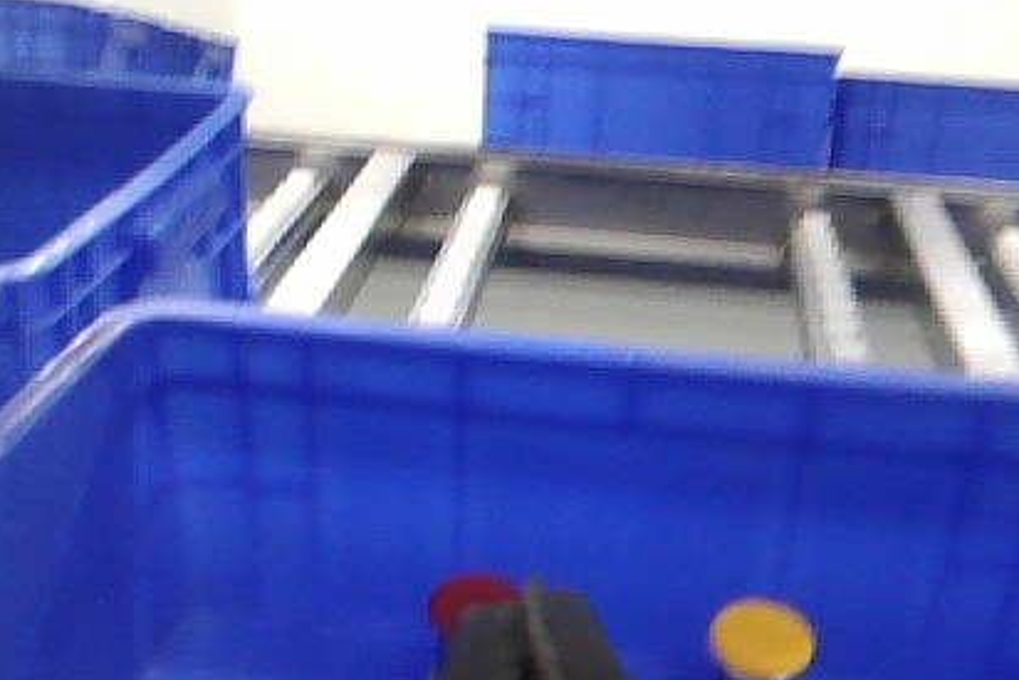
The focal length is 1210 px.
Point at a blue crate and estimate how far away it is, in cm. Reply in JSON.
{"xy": [572, 95], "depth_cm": 149.3}
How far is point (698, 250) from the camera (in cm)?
114.0
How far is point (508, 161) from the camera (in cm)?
115.2
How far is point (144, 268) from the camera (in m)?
0.63
